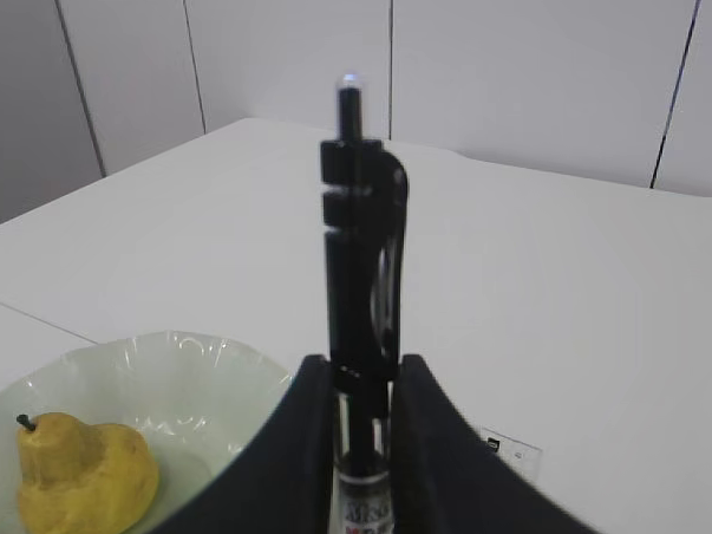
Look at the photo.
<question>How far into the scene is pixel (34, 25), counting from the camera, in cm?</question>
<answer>119.0</answer>
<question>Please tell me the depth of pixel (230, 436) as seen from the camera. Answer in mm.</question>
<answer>413</answer>
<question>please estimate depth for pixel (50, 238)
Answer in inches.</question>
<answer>27.5</answer>
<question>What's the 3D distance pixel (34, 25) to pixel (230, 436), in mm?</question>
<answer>1142</answer>
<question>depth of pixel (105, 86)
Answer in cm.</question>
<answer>126.6</answer>
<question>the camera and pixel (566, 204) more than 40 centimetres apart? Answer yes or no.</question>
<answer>Yes.</answer>
